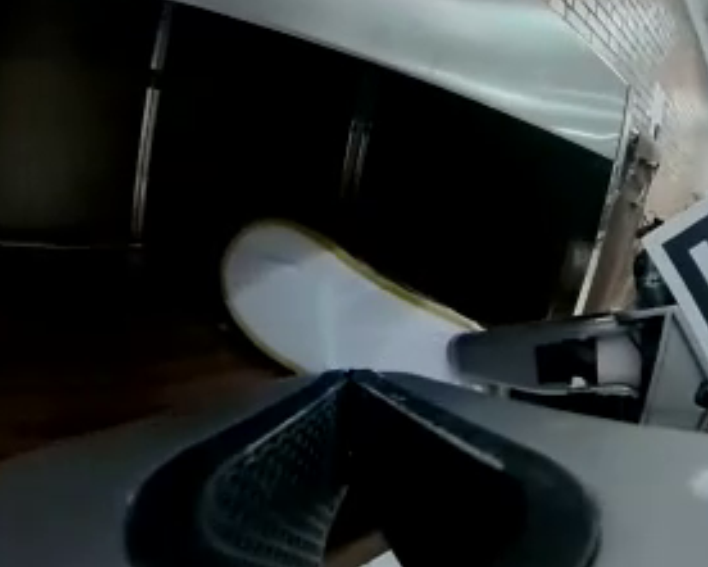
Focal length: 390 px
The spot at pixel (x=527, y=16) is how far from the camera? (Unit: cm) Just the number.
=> 18.0
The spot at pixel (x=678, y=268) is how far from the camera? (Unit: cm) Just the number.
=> 13.2
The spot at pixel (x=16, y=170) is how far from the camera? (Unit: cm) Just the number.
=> 37.7
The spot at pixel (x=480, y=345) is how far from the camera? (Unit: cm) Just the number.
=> 21.1
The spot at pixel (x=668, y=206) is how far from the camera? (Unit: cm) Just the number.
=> 279.3
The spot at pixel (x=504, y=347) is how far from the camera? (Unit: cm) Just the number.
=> 20.1
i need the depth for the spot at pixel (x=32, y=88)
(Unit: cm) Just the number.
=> 34.4
